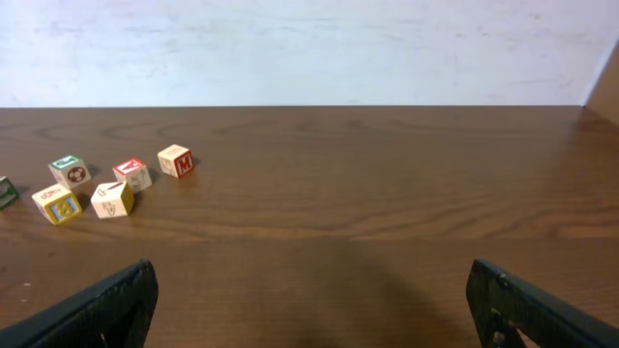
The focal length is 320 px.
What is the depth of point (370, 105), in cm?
60.2
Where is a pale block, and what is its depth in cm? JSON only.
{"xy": [112, 196], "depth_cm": 33.6}
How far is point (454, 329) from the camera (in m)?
0.246
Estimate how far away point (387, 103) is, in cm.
59.6
